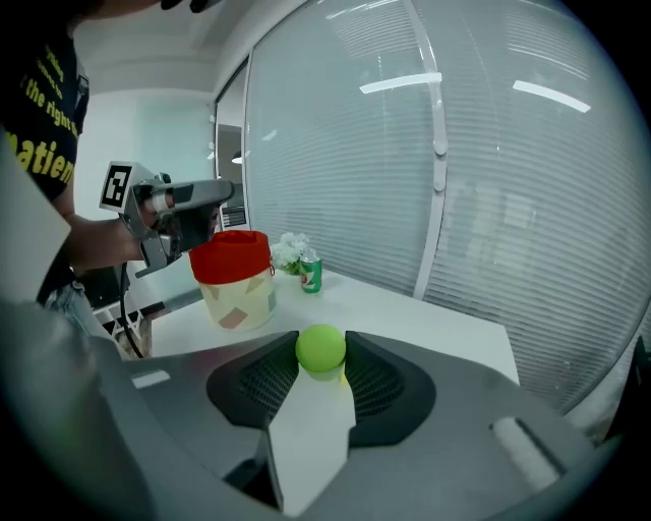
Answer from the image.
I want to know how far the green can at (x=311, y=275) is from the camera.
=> 43.5 centimetres, roughly.
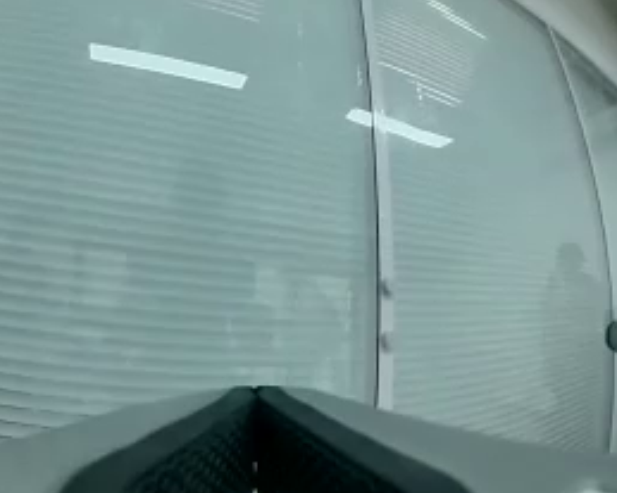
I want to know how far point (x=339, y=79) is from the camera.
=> 69.7 centimetres, roughly.
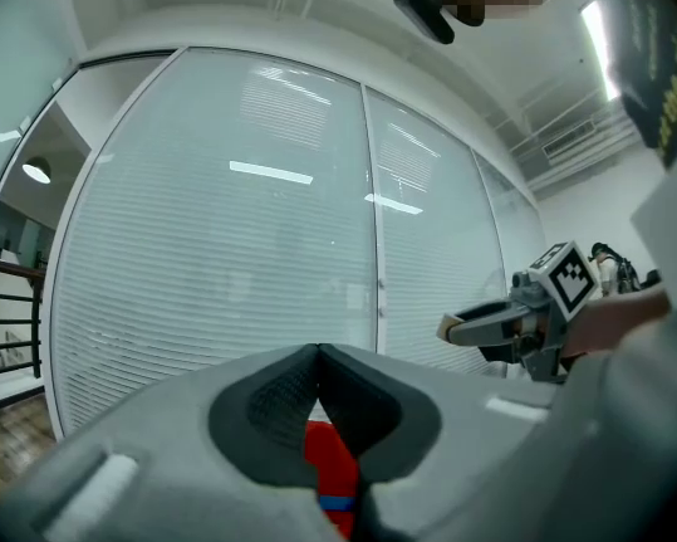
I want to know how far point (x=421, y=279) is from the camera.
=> 73.3 centimetres, roughly.
